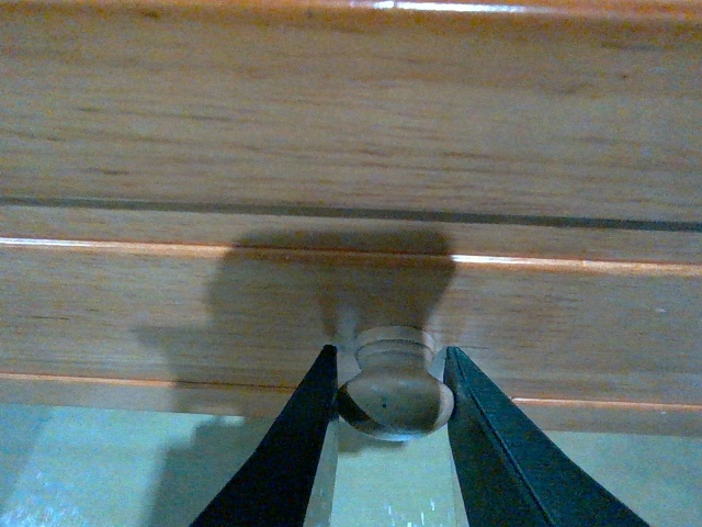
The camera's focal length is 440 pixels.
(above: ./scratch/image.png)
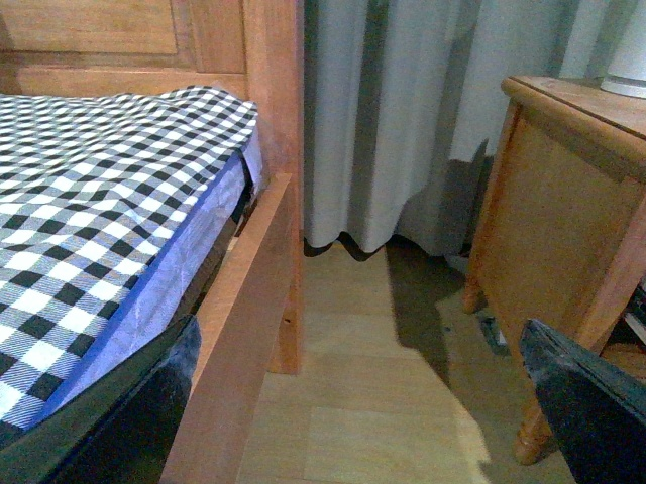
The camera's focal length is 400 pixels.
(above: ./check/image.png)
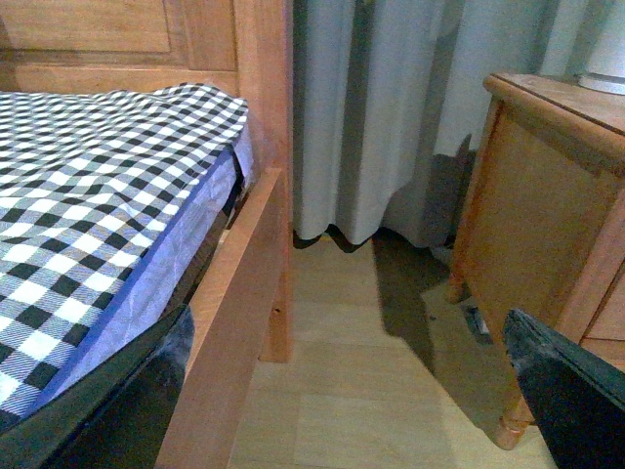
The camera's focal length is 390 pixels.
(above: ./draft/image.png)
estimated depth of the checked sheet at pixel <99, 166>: 278 mm
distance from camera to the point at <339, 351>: 767 mm
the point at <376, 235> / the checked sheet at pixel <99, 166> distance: 950 mm
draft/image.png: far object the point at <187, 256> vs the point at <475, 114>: the point at <475, 114>
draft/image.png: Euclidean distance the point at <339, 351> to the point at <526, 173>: 456 mm
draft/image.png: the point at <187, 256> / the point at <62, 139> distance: 181 mm
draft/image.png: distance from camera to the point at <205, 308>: 267 mm
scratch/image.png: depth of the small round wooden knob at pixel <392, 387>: 83 mm
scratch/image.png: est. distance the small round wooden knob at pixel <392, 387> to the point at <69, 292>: 68 mm
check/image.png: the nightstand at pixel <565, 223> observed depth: 514 mm
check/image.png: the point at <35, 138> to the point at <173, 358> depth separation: 276 mm
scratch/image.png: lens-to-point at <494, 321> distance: 91 mm
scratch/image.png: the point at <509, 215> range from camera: 66 mm
